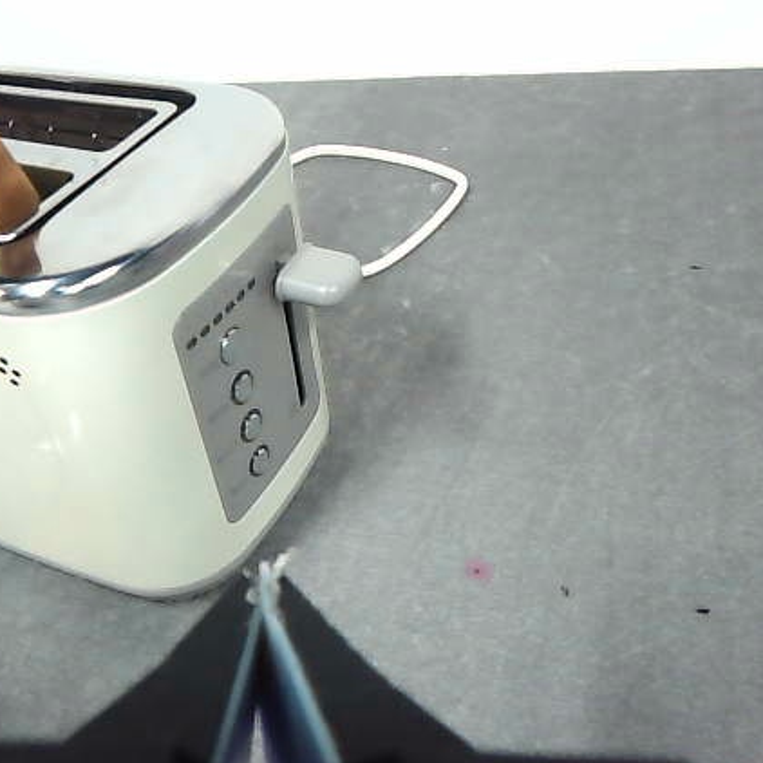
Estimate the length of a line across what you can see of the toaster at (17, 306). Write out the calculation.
Physical size ~ 21.1 cm
Endpoints: (3, 545), (32, 74)
Size in pixels = sqrt((32 - 3)**2 + (545 - 74)**2) = 472 px
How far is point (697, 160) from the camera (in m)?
0.56
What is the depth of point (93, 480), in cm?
29.6
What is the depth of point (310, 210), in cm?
59.4
